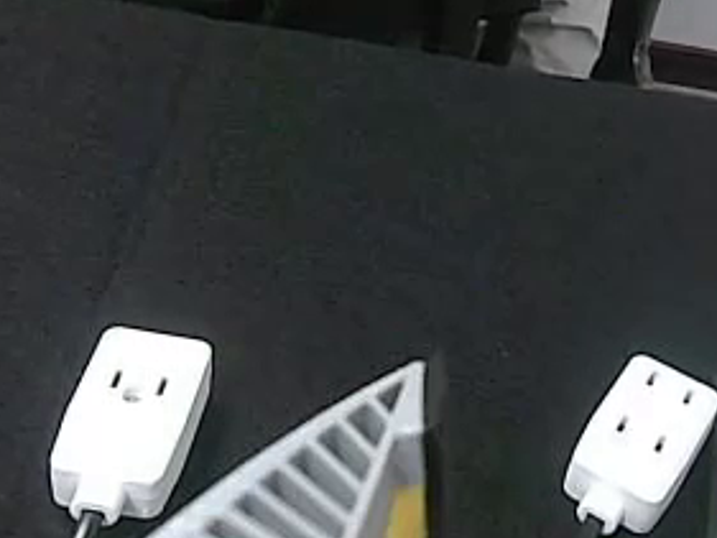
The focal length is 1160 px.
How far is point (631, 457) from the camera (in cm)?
31.7
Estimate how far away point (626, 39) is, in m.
1.541
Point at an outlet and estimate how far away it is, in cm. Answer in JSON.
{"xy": [641, 442], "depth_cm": 32.1}
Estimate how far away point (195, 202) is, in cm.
38.7
